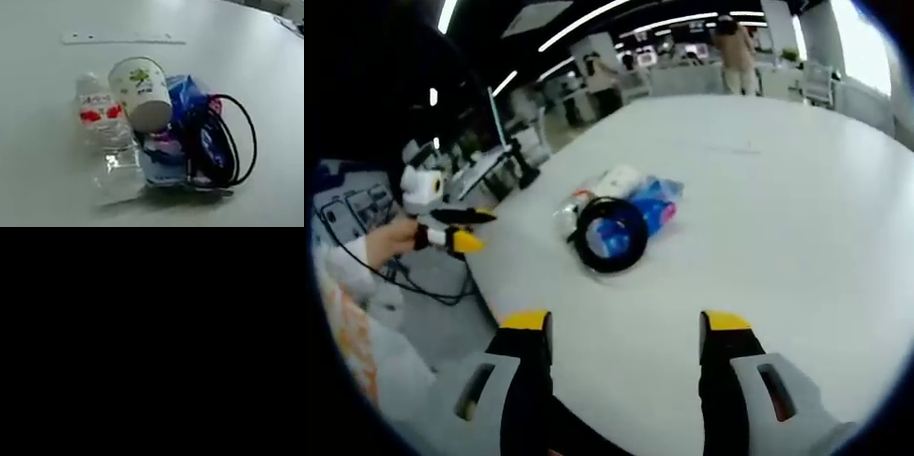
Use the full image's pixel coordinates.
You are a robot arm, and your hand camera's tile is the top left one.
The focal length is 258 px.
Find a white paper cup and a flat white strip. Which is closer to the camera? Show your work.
White paper cup: pixel (142, 92), depth ≈ 27.9 cm
Flat white strip: pixel (121, 39), depth ≈ 53.1 cm
Comparison: 27.9 < 53.1
Closer: white paper cup
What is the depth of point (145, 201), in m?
0.26
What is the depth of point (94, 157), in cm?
28.9
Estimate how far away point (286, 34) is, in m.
1.04
